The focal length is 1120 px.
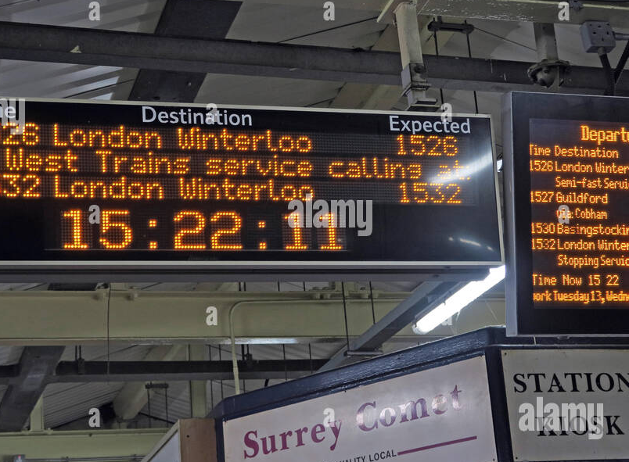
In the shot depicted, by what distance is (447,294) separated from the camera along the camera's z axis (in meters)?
8.07

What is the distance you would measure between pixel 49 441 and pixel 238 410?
7050 millimetres

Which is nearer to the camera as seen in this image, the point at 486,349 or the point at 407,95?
the point at 407,95

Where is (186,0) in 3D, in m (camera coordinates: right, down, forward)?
(-0.69, -1.25, 6.06)

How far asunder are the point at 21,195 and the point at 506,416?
302cm

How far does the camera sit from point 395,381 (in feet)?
21.4

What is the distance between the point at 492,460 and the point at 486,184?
1.90 m

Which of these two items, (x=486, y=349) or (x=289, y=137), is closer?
(x=289, y=137)

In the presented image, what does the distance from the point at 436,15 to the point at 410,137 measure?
4.29 ft

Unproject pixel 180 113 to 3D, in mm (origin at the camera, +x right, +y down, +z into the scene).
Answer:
(-541, -473, 4518)

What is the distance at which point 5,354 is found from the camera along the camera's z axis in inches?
570

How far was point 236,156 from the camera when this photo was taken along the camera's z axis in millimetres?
4496

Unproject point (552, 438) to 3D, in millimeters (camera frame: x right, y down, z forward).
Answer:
(1293, 1130, 6017)

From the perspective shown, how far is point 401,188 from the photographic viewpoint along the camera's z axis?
15.1 feet

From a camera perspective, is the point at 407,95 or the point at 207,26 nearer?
the point at 407,95

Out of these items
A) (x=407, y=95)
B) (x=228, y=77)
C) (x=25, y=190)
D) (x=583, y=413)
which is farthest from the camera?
(x=228, y=77)

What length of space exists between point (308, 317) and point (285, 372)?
6.83ft

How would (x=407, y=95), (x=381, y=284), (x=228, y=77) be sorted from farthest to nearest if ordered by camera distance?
1. (x=381, y=284)
2. (x=228, y=77)
3. (x=407, y=95)

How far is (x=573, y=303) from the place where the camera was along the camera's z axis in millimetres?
4847

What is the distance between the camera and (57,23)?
698cm

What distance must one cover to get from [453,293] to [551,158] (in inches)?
106

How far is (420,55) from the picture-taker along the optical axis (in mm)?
5283

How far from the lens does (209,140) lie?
451 cm
